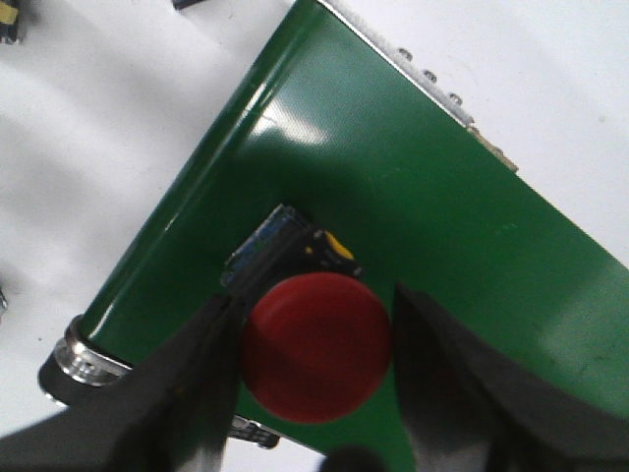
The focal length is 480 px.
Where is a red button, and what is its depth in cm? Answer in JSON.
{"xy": [315, 356], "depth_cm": 11.7}
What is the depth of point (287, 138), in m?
0.174
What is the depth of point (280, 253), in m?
0.151
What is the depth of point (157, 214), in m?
0.179
